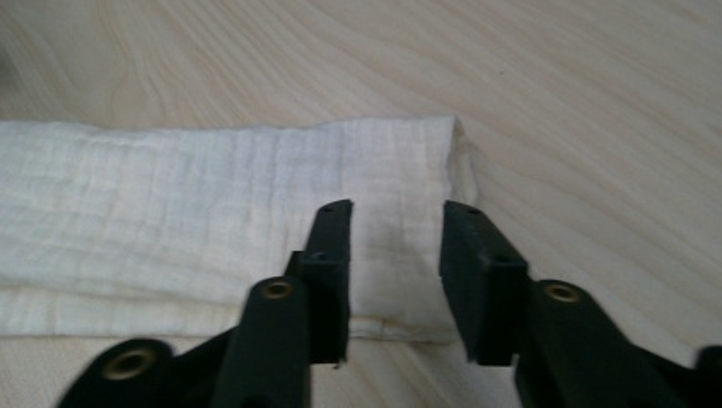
> Tell me how far into the scene point [320, 17] sits, measured from the camera. [cm] Return JSON.
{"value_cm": 19.6}
> How far back from the lens is point [417, 93]? [cm] Return JSON.
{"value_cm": 17.1}
> How far back from the lens is point [108, 34]? [cm] Return JSON.
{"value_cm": 19.8}
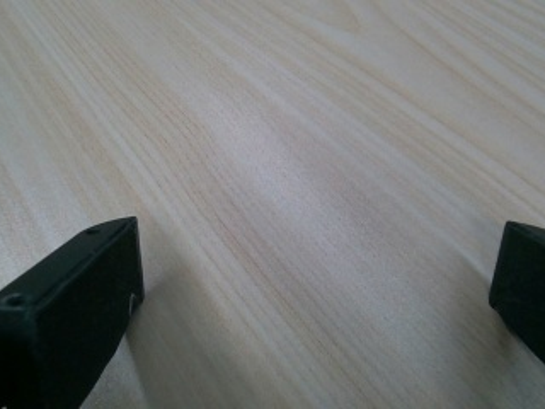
> Tell me how far into the scene point [79, 191] sits, measured from the camera. [cm] Return JSON.
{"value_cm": 11.4}
> How far back from the lens is point [152, 113]? [cm] Return JSON.
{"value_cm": 12.8}
> How far back from the lens is point [305, 80]? [cm] Return JSON.
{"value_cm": 13.4}
